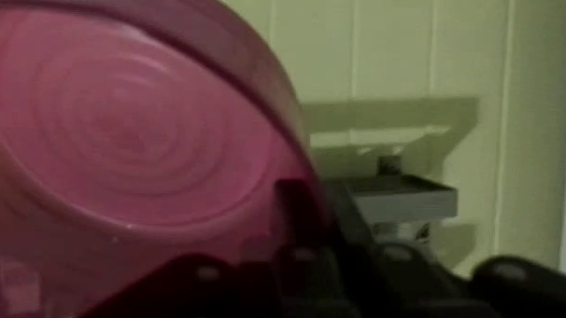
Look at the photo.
**Question:** how far away is pixel <550, 205> from the camera in this shot
**Answer:** 31.6 inches

**Question:** Which is the closer of the two, pixel <550, 127> or pixel <49, 255>?
**Answer:** Pixel <49, 255>

**Question:** Now determine: pixel <79, 58> or pixel <290, 41>, which is farther from the camera?
**Answer:** Pixel <290, 41>

**Question:** Say the depth of pixel <452, 101>.
**Answer:** 29.0 inches

